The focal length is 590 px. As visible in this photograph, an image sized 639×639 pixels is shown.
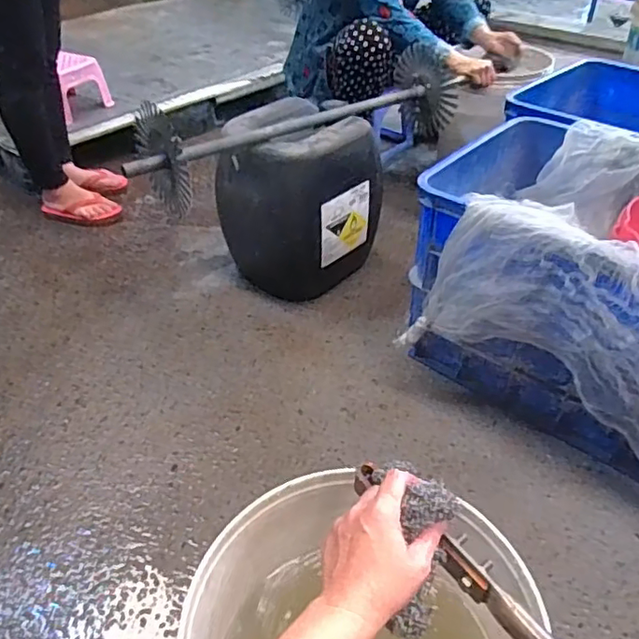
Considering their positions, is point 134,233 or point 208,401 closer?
point 208,401

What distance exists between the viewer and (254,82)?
7.893 feet

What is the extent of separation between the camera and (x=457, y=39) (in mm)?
1834

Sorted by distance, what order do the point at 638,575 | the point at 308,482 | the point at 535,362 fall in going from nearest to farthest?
the point at 308,482, the point at 638,575, the point at 535,362

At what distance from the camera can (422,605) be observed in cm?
46.7

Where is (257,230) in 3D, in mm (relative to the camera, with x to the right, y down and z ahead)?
(-141, -202, 1335)

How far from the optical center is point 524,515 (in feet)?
3.147

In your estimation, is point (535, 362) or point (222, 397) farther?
point (222, 397)

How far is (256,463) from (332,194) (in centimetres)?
58.4

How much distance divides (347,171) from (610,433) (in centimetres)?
72.8

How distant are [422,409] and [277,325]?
401 millimetres

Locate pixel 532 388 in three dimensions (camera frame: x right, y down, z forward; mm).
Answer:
(390, 125, 1078)

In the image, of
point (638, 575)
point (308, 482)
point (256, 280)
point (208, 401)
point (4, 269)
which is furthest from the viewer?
point (4, 269)

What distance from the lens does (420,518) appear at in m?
0.472

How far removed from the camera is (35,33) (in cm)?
155.2

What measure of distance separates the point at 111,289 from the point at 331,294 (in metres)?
0.563

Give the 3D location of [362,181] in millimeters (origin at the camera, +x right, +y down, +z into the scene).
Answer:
(96, -311, 1333)

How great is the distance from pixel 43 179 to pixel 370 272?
1.056m

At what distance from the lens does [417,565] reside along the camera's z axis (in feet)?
1.480

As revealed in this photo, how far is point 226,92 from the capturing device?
233.2 cm

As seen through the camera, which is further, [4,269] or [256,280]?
[4,269]

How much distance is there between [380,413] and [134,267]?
32.55 inches

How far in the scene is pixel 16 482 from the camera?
1.042m
